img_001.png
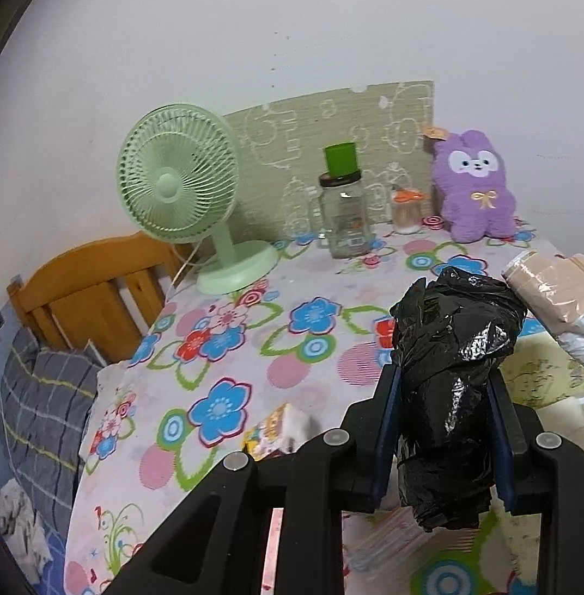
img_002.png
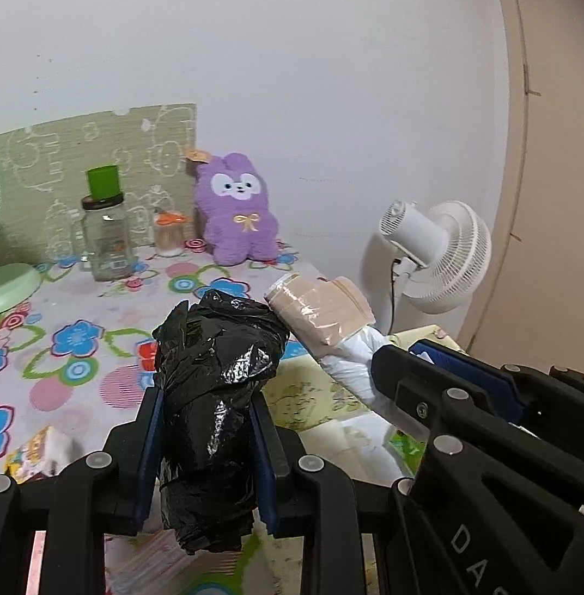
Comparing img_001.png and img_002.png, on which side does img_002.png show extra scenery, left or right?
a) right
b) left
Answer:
a
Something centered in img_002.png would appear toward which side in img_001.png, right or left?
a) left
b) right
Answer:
b
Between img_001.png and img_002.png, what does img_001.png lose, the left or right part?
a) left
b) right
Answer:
b
